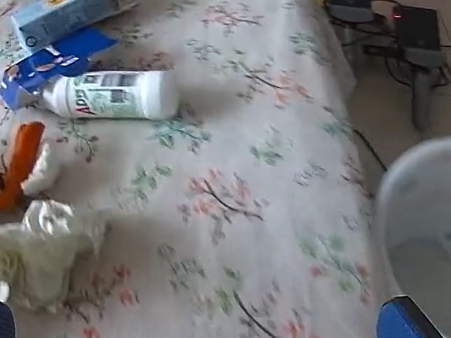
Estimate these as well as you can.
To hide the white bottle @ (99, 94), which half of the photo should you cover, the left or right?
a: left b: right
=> a
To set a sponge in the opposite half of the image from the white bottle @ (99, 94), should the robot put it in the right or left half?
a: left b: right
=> b
